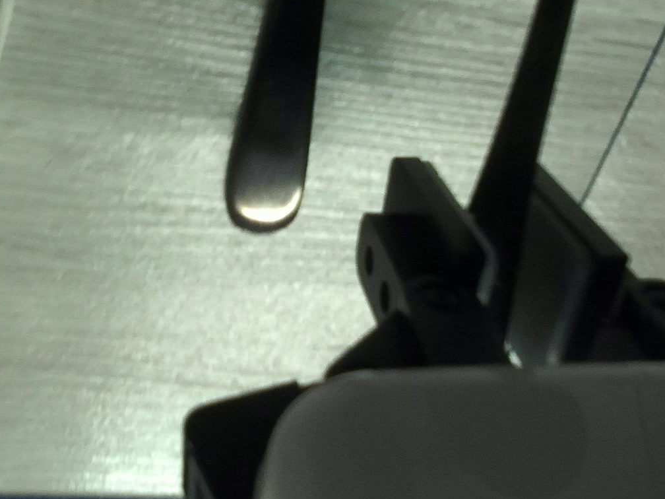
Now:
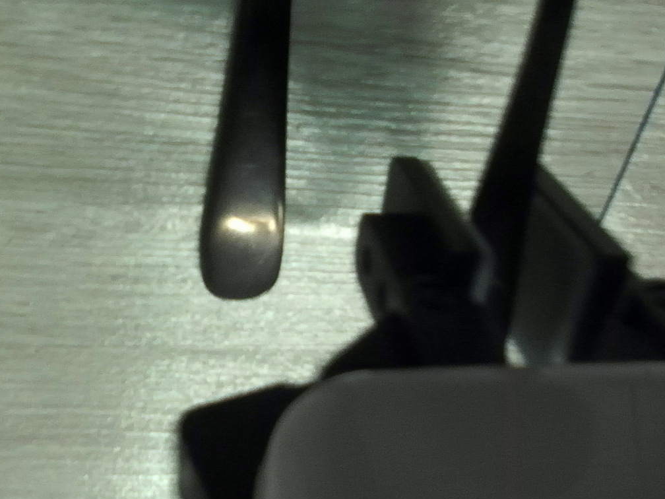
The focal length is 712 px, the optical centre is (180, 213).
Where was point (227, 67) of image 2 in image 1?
[268, 2]
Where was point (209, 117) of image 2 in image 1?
[245, 51]
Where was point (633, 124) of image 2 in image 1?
[631, 81]
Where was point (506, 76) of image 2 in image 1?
[520, 29]
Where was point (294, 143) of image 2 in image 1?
[323, 82]
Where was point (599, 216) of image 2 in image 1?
[596, 169]
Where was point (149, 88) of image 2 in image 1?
[193, 18]
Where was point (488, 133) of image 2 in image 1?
[499, 88]
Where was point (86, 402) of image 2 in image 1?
[106, 330]
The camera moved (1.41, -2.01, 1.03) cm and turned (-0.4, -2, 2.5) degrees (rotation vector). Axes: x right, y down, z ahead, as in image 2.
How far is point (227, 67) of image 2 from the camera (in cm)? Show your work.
Match in image 1: (268, 2)
Lens distortion: small
Corrected for the turn = (268, 2) rotated by (0.4, 2, -2.5) degrees = (284, -9)
Shift in y = -9 - 67 = -76 px
Pixels from centre = -9 - 213 = -222 px
Depth = (focal length * move down - pixels from centre * move ahead) / shift = (712 * (-2.01) - (-222) * 1.03) / (-76) = (-1431.12 - (-228.66)) / (-76) = -1202.46 / (-76) = 15.8 cm
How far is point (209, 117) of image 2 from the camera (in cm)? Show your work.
Match in image 1: (245, 51)
Lens distortion: small
Corrected for the turn = (245, 51) rotated by (0.4, 2, -2.5) degrees = (263, 42)
Shift in y = 42 - 117 = -75 px
Pixels from centre = 42 - 213 = -171 px
Depth = (focal length * move down - pixels from centre * move ahead) / shift = (712 * (-2.01) - (-171) * 1.03) / (-75) = (-1431.12 - (-176.13)) / (-75) = -1254.99 / (-75) = 16.7 cm
